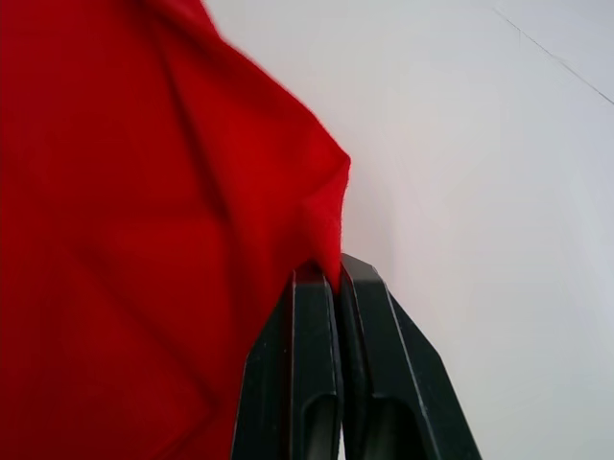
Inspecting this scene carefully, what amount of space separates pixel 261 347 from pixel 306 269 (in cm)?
2.1

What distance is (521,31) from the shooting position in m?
0.266

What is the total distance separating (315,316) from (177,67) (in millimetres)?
137

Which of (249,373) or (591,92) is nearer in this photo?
(249,373)

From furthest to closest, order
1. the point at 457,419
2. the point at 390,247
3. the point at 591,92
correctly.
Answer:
1. the point at 591,92
2. the point at 390,247
3. the point at 457,419

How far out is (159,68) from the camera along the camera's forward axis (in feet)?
0.532

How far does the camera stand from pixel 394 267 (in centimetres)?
13.9

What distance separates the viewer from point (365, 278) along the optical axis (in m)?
0.072

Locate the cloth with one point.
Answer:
(145, 172)

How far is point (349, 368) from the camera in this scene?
0.061 m

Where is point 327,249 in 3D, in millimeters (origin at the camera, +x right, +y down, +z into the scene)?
(4, 5, 83)

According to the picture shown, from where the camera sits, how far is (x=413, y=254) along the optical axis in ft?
0.479

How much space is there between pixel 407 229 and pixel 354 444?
0.330ft

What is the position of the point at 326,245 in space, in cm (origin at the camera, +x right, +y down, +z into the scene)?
(0.4, 0.4, 8.4)

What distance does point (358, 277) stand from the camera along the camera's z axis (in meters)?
0.073

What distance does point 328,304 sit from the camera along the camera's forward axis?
68 millimetres

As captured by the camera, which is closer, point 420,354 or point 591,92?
point 420,354
